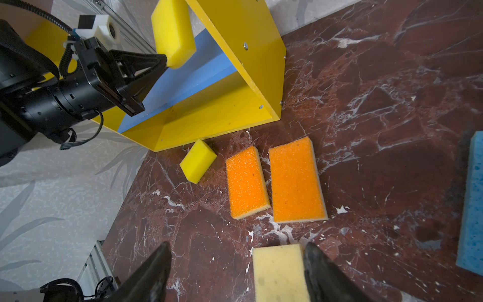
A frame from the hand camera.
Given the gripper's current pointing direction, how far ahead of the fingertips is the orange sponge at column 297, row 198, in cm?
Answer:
That'd be 12.3 centimetres.
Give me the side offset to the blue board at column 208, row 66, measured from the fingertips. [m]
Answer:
0.043 metres to the left or so.
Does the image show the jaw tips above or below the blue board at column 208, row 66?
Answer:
The jaw tips appear below the blue board at column 208, row 66 in the image.
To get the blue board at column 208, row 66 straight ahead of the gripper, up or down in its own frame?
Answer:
For pointing at the blue board at column 208, row 66, the required vertical shift in the gripper's own frame is up.
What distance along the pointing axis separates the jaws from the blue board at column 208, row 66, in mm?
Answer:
It's 274 millimetres.
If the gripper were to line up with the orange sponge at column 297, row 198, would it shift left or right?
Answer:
Pretty sure it's right.
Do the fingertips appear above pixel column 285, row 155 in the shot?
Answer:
No.
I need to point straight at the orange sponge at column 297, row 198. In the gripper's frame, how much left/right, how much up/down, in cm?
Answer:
Go 9.0 centimetres to the right and 7.4 centimetres down.
